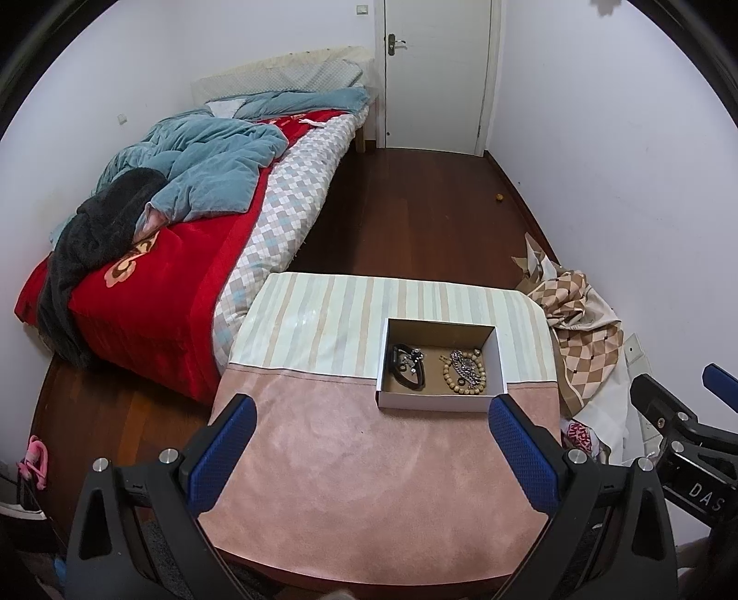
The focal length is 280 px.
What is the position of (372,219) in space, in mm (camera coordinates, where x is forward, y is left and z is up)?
(1451, -11, 499)

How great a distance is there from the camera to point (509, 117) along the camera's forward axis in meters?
1.470

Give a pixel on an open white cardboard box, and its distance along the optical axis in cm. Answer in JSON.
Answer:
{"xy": [434, 400], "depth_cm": 36.8}

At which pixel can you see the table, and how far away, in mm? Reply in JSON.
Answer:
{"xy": [369, 485], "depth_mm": 343}

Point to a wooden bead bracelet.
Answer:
[464, 375]

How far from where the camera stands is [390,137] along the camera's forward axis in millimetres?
2058

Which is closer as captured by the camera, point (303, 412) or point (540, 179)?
point (303, 412)

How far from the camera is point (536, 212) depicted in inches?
53.24

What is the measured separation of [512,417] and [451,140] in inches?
99.33

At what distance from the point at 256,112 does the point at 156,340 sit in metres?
1.781

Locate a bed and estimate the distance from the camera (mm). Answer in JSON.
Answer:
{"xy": [175, 240], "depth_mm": 597}

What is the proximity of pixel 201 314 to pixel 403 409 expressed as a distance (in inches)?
15.84

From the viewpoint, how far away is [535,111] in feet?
3.662

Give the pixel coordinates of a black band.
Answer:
(406, 369)

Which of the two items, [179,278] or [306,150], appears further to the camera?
[306,150]

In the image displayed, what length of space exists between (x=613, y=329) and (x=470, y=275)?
679 mm

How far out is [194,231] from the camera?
619mm

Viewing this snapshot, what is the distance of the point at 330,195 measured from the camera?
63.66 inches

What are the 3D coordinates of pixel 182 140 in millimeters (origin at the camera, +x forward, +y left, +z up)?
(780, 745, 687)

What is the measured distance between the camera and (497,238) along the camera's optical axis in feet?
4.497

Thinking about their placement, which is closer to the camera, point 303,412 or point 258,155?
point 303,412

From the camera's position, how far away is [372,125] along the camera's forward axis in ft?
6.473
